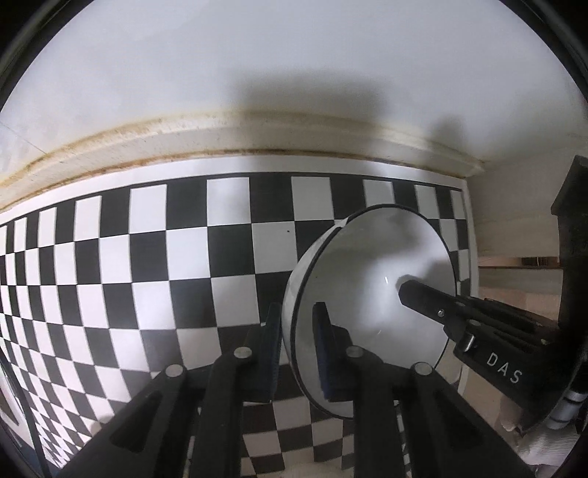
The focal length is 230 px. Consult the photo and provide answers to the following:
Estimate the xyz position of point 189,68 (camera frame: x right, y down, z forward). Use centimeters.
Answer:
(-7.2, -12.4, 10.5)

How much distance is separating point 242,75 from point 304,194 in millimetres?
115

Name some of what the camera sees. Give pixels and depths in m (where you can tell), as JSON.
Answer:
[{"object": "cream ledge", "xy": [257, 132], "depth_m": 0.180}, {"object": "black-and-white checkered mat", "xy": [147, 275], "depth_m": 0.161}, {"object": "white cloth", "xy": [544, 441]}, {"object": "pale counter", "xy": [514, 279]}]

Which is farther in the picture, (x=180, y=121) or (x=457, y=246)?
(x=457, y=246)

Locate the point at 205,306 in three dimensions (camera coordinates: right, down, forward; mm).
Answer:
(-74, 47, 173)

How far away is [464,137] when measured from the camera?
199mm

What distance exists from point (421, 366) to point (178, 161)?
0.218m

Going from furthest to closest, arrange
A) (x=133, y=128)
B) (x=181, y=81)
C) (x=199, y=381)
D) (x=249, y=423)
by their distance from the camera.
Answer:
(x=249, y=423)
(x=133, y=128)
(x=181, y=81)
(x=199, y=381)

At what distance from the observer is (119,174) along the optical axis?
0.508 feet

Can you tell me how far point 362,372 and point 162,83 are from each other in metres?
0.208

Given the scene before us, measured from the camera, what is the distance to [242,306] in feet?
0.593

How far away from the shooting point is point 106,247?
5.95 inches

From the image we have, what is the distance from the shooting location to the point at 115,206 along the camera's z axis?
154 millimetres

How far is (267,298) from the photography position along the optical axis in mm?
185

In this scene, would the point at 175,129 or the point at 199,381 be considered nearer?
the point at 199,381

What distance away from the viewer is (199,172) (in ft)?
0.574

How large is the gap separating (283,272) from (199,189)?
0.334 feet

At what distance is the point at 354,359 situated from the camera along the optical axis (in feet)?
0.236
